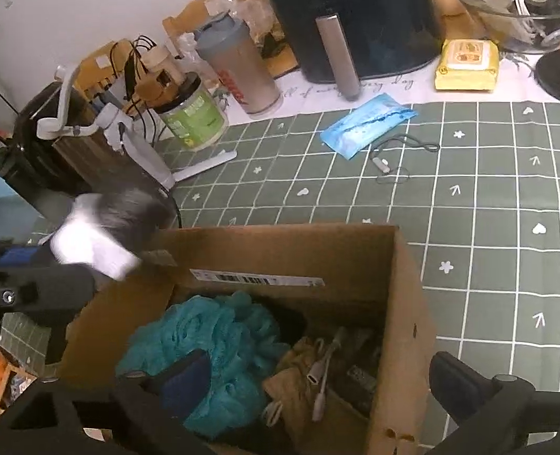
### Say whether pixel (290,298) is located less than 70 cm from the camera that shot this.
Yep

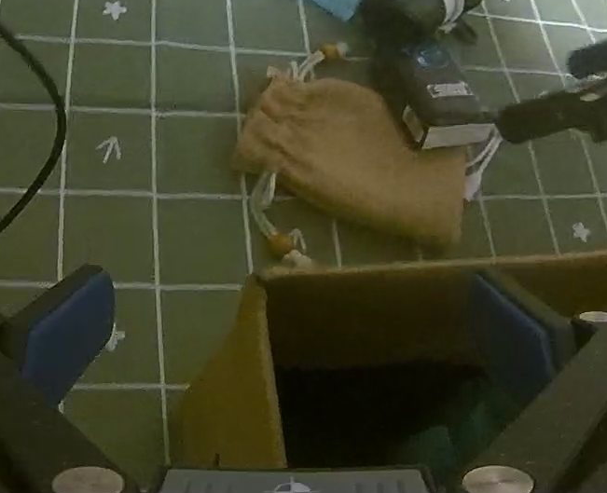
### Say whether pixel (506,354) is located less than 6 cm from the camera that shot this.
Nope

